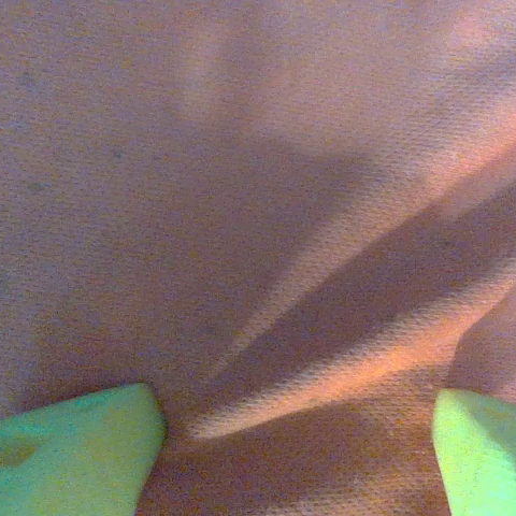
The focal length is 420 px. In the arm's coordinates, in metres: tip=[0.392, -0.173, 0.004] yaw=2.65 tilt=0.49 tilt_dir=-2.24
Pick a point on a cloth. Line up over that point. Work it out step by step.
Cloth: at (299, 215)
Going straight down, the gripper lands at: (289, 411)
Error right in the picture ≈ 0.002 m
Error up in the picture ≈ 0.043 m
Picture right, in the arm's axes = (cos(yaw), sin(yaw)) = (cos(2.65), sin(2.65)) = (-0.882, 0.472)
Picture up, in the arm's axes = (-sin(yaw), cos(yaw)) = (-0.472, -0.882)
Move = error right * picture right + error up * picture up = 0.002 * (-0.882, 0.472) + 0.043 * (-0.472, -0.882) = (-0.022, -0.037) m
New position = tip + move = (0.392, -0.173) + (-0.022, -0.037) = (0.370, -0.210) m
Length of the move = sqrt((-0.022)^2 + (-0.037)^2) = 0.043 m
Lined up before moving (within 0.02 m)? 0.043 >= 0.02, so no
